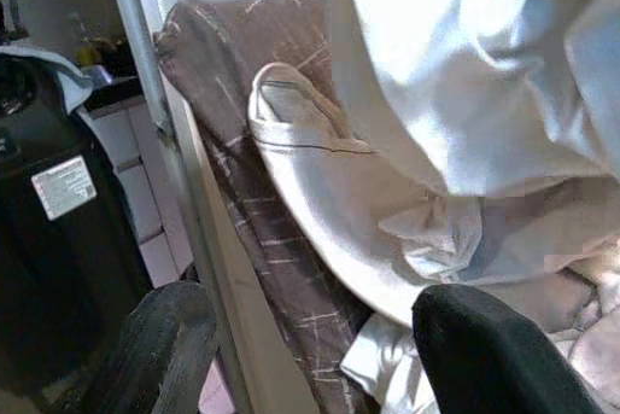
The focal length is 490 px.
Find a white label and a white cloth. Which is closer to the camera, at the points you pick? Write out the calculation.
White label: at (63, 187), depth ≈ 48.9 cm
White cloth: at (499, 80), depth ≈ 18.4 cm
Depths: 18.4 < 48.9
Closer to the camera: white cloth
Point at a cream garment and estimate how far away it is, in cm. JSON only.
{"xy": [390, 237], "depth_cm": 32.0}
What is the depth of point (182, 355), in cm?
7.8
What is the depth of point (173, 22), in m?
0.30
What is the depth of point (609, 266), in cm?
24.3
